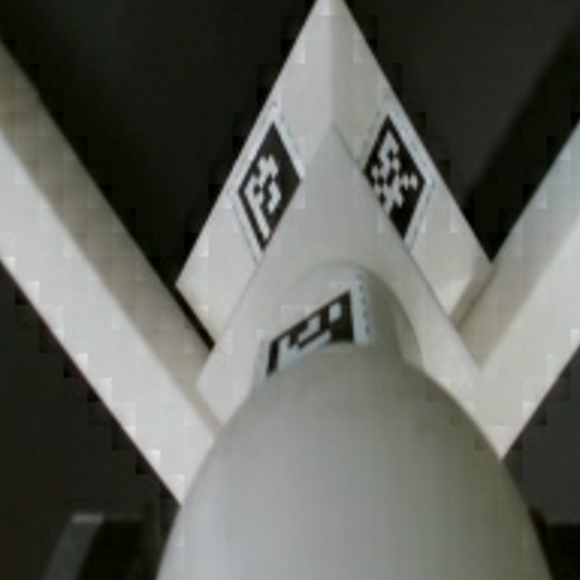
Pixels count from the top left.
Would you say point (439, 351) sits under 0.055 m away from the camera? nope
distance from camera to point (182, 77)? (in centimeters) 18.0 cm
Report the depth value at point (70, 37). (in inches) 7.1 in
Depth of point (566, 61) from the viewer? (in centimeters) 17.1 cm
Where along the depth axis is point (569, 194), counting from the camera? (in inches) 6.3 in
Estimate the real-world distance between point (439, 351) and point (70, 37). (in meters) 0.146 m
